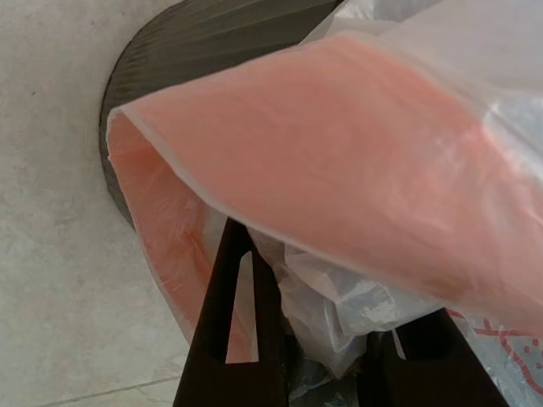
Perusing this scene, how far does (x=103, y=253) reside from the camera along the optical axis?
1.173ft

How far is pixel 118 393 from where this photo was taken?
1.270 ft

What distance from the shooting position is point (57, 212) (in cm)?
33.8

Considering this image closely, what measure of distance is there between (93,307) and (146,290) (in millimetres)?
39

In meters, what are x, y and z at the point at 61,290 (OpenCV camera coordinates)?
(-0.147, 0.061, 0.350)

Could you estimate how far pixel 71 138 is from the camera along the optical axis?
1.089 feet

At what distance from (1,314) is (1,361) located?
0.035 meters

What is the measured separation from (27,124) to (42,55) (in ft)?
0.143

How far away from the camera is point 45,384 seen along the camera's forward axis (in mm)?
359

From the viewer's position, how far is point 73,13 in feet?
1.053

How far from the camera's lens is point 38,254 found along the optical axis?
1.108 ft

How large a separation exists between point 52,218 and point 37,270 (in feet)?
0.123

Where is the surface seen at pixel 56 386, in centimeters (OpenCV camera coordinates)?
(-15.7, 13.3, 36.3)

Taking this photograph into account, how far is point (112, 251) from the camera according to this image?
360mm

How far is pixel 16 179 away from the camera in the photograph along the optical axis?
0.323m

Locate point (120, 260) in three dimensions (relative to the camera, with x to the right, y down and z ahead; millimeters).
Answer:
(-109, 41, 363)
